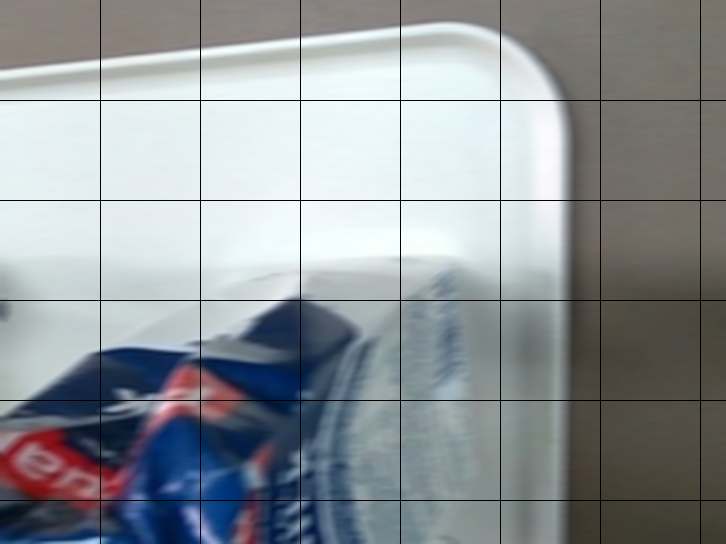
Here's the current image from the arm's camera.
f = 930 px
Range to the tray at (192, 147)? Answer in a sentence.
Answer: It's roughly 298 mm from the lens.
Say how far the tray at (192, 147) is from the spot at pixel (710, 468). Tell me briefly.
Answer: Best guess: 187 mm.
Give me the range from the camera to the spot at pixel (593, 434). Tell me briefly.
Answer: Around 292 mm.
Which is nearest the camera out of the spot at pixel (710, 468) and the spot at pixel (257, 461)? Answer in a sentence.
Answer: The nearer one is the spot at pixel (257, 461).
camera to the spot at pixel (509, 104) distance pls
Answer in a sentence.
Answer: Its depth is about 279 mm.
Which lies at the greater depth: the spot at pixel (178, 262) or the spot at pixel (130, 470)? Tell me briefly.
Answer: The spot at pixel (178, 262), by depth.
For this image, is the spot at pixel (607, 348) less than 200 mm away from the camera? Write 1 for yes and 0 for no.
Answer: 0
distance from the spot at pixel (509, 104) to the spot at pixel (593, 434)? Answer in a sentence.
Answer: It's about 103 mm.
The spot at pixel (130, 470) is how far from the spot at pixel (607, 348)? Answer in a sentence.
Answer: It's about 198 mm.
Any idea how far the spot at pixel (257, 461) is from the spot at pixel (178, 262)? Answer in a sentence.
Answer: That's roughly 194 mm.
